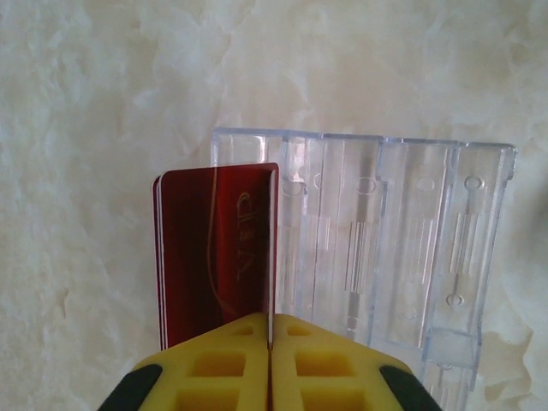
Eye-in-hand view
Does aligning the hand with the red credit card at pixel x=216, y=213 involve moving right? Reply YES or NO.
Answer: NO
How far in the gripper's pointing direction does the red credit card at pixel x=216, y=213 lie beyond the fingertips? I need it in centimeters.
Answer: 1.3 cm
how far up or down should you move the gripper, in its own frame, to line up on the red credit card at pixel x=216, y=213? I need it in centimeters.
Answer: 3.0 cm up
